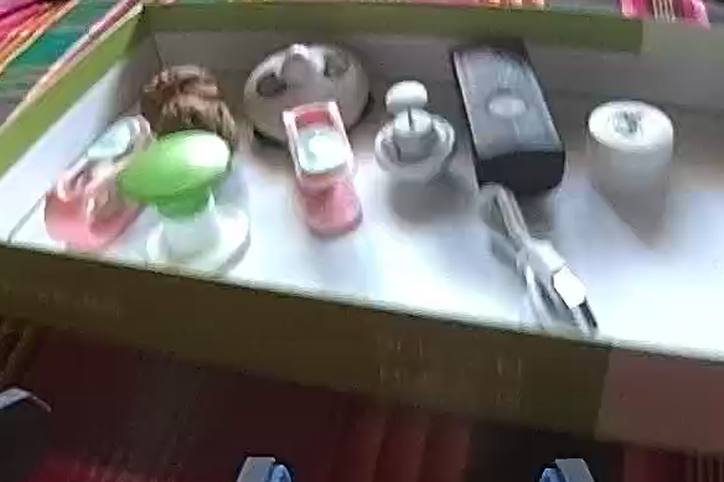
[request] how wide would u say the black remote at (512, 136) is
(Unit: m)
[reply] about 0.026 m
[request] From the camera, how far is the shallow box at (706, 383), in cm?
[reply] about 14.6 cm
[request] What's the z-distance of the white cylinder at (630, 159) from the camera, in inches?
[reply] about 8.6 in
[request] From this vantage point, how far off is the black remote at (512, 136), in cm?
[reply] about 21.9 cm
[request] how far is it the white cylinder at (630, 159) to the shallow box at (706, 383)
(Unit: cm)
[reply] about 9.2 cm
